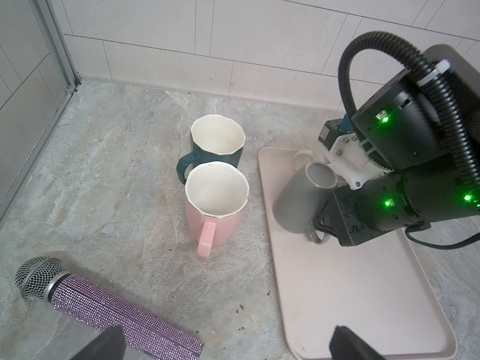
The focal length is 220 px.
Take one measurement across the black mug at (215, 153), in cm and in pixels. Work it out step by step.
Real span ≈ 7.2 cm
Edges: (191, 145), (238, 162)
Span in pixels = √((238 − 191)² + (162 − 145)²) = 50 px
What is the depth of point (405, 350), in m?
0.320
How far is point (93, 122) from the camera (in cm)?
46.3
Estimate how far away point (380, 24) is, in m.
0.510
